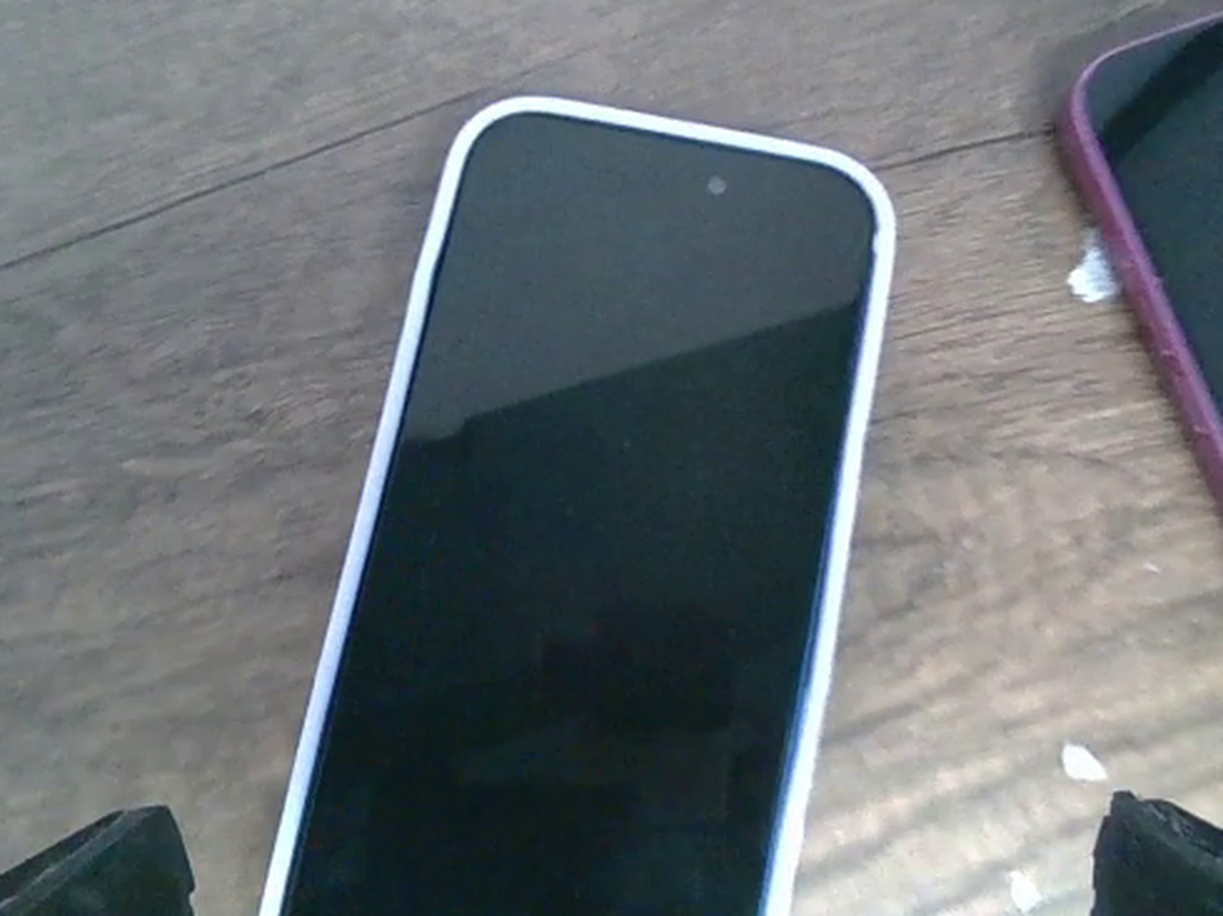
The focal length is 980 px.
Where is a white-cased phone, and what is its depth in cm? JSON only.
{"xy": [587, 597], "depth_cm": 15.1}
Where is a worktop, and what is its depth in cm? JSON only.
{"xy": [48, 325], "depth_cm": 16.8}
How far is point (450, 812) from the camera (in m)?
0.146
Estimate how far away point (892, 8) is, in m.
0.180
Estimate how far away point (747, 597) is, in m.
0.151
